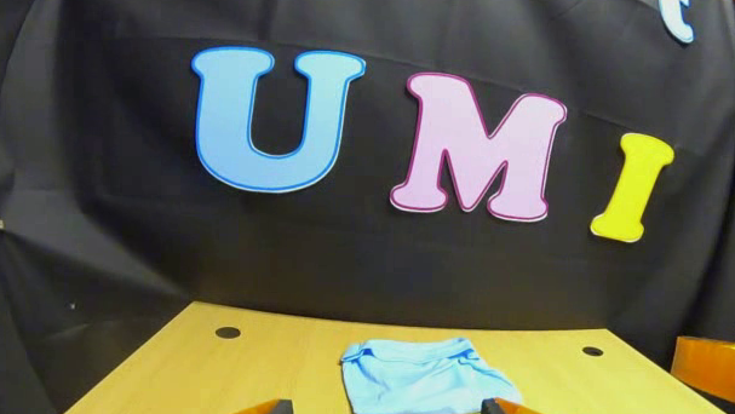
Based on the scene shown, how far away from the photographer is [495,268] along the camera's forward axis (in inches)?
32.02

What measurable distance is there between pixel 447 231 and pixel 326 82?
16.20 inches

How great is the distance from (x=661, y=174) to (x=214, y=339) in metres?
1.097

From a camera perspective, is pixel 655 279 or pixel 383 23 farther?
pixel 655 279

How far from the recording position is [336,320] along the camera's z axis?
0.874m

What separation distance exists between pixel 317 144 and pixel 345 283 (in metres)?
0.338

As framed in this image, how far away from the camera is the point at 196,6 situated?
0.645m

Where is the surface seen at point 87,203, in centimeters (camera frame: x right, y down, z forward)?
(-63.0, -2.1, 71.4)

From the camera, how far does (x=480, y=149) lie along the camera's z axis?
29.60 inches

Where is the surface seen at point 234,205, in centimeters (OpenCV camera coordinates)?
(-26.9, -0.7, 76.0)

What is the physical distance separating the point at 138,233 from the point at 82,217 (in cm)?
15.5

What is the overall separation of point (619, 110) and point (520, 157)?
0.968 feet

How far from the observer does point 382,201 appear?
0.770 metres

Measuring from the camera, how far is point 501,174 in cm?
76.3

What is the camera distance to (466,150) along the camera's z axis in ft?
2.466

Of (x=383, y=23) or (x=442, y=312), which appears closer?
(x=383, y=23)

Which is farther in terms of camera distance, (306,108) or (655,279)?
(655,279)

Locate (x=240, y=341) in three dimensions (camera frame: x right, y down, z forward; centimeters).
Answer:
(-25.6, 29.6, 70.3)

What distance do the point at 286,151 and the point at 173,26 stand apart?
402mm

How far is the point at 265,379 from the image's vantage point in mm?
580

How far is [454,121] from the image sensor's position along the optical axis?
0.742 metres
